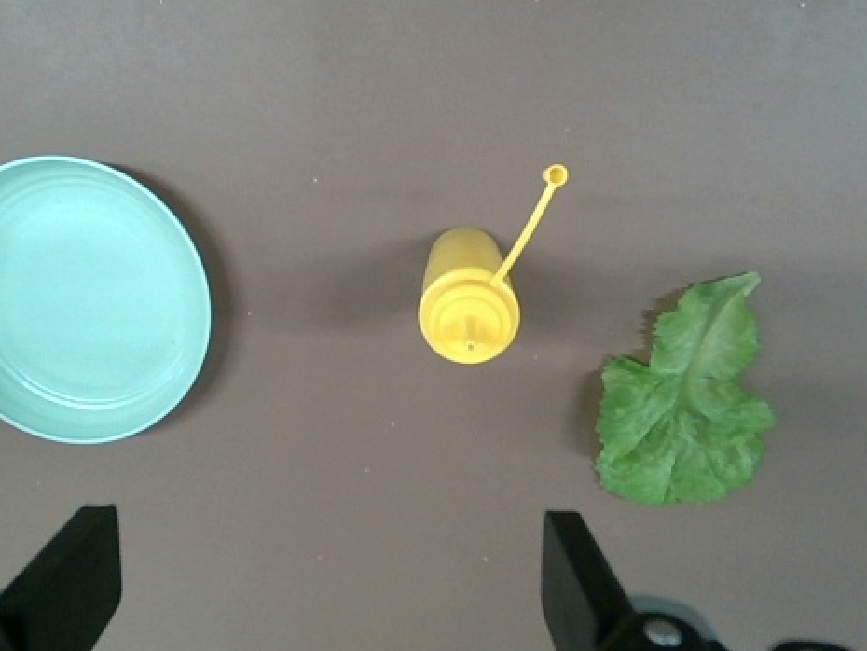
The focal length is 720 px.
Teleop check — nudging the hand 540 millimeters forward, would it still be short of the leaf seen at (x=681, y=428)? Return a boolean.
False

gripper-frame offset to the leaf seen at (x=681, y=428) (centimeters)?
Right: 21.1 centimeters; down: 8.6 centimeters; forward: 30.6 centimeters.

